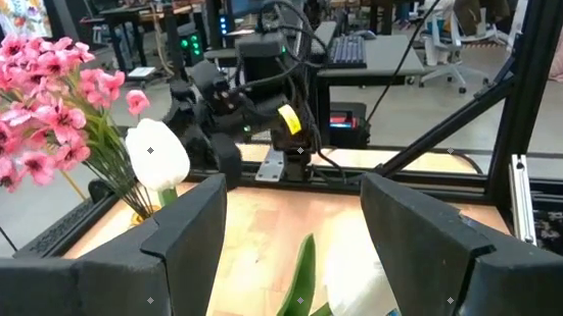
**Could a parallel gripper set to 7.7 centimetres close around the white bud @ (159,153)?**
Yes

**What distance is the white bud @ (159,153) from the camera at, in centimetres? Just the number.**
21.2

